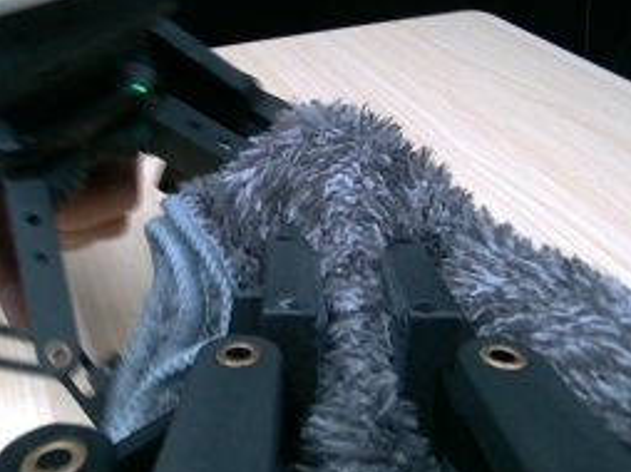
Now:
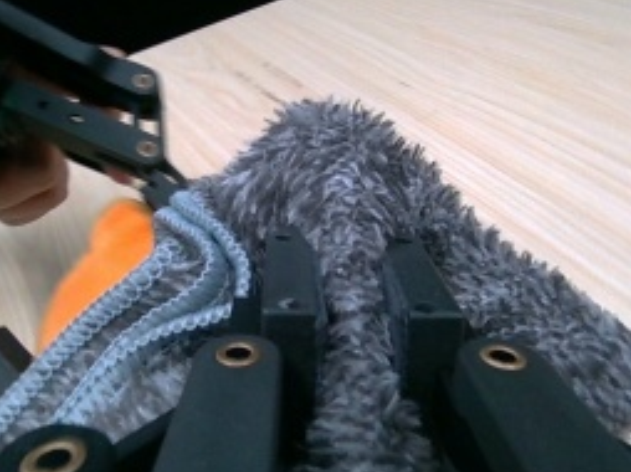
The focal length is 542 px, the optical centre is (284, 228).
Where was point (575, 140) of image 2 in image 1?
[589, 240]
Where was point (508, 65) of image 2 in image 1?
[530, 150]
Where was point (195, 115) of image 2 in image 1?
hidden
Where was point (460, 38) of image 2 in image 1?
[487, 113]
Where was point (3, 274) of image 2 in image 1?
out of view
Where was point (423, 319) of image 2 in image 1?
on the gripper
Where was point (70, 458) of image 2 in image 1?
on the gripper
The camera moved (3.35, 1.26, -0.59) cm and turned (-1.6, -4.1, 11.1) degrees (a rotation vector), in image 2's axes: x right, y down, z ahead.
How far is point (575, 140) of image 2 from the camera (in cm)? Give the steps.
In image 1: (589, 240)
Lens distortion: small
Corrected for the turn = (589, 240) rotated by (1.6, 4.1, -11.1) degrees = (637, 160)
Disparity in x = 637 - 575 = 62 px
Pixels from centre = 637 - 284 = 353 px
Depth = (focal length × move right - pixels from centre × move ahead) / disparity = (542 × 3.35 - 353 × (-0.59)) / 62 = (1815.7 - (-208.27)) / 62 = 2023.97 / 62 = 32.6 cm
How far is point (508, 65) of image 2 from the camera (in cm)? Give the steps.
In image 1: (530, 150)
Lens distortion: small
Corrected for the turn = (530, 150) rotated by (1.6, 4.1, -11.1) degrees = (558, 80)
Disparity in x = 558 - 508 = 50 px
Pixels from centre = 558 - 284 = 274 px
Depth = (focal length × move right - pixels from centre × move ahead) / disparity = (542 × 3.35 - 274 × (-0.59)) / 50 = (1815.7 - (-161.66)) / 50 = 1977.36 / 50 = 39.5 cm
